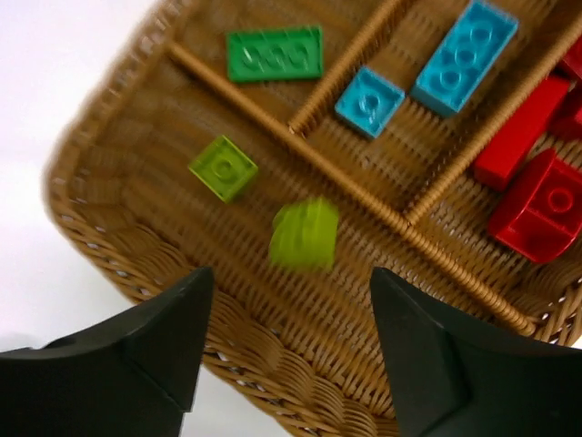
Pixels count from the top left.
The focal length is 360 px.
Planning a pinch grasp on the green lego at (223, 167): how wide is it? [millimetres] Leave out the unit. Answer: 37
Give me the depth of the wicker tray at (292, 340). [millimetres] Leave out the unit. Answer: 253
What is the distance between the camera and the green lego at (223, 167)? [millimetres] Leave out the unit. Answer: 240
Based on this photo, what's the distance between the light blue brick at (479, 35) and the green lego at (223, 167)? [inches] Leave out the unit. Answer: 7.2
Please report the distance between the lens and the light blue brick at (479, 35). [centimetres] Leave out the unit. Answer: 22.1
